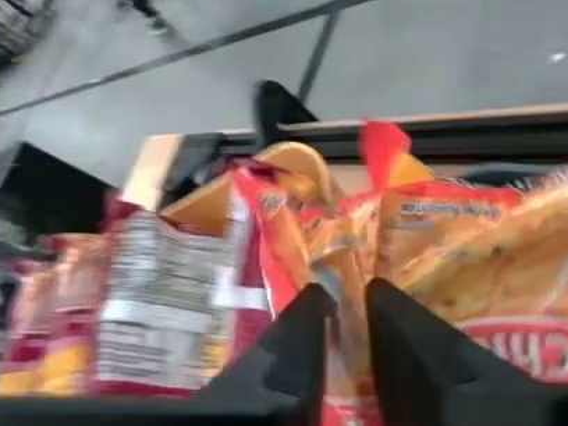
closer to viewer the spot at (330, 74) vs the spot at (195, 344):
the spot at (195, 344)
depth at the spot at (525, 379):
6.0 cm
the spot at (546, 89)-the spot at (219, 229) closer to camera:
the spot at (219, 229)
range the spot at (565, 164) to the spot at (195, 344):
21.2 cm
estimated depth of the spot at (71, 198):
212.3 cm
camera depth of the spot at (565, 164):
22.9 cm
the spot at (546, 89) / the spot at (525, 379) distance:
131.4 cm
